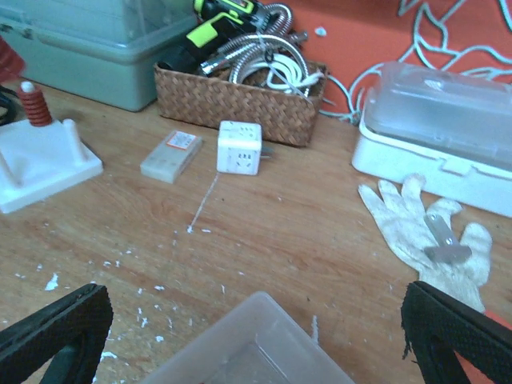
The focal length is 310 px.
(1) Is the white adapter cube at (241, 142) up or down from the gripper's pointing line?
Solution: Shift down.
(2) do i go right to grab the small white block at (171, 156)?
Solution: no
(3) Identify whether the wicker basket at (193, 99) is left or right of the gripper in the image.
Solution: The answer is left.
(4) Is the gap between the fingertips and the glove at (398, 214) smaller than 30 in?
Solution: yes
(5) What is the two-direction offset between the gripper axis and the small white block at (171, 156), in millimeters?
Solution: The gripper should go 119 mm to the left and 78 mm down.
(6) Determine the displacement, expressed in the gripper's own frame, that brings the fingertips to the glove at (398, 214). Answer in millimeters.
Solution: In the end effector's own frame, reaching the glove at (398, 214) takes a move of 188 mm to the right, 142 mm down and 288 mm forward.
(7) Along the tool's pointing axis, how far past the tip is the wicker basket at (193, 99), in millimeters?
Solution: Around 422 mm to go.
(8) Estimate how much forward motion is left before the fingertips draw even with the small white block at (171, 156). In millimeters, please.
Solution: Looks like 329 mm.
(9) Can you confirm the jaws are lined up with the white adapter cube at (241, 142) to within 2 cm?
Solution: no
